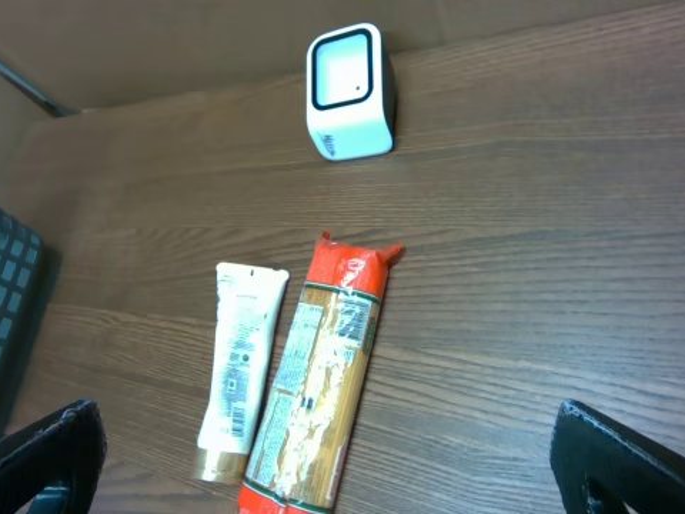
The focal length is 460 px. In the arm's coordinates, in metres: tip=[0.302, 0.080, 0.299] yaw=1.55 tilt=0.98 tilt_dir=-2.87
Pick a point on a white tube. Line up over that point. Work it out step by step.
White tube: pixel (251, 286)
Where the gripper would land: (490, 478)
Error right in the picture ≈ -0.201 m
Error up in the picture ≈ 0.177 m
Picture right, in the arm's axes = (cos(yaw), sin(yaw)) = (cos(1.55), sin(1.55)) = (0.021, 1.000)
Picture up, in the arm's axes = (-sin(yaw), cos(yaw)) = (-1.000, 0.021)
Move = error right × picture right + error up × picture up = -0.201 × (0.021, 1.000) + 0.177 × (-1.000, 0.021) = (-0.181, -0.197) m
Goal = tip + move = (0.302, 0.080) + (-0.181, -0.197) = (0.121, -0.117) m
Distance to move = √((-0.181)² + (-0.197)²) = 0.268 m
Lined up before moving (within 0.02 m)? 0.268 ≥ 0.02, so no
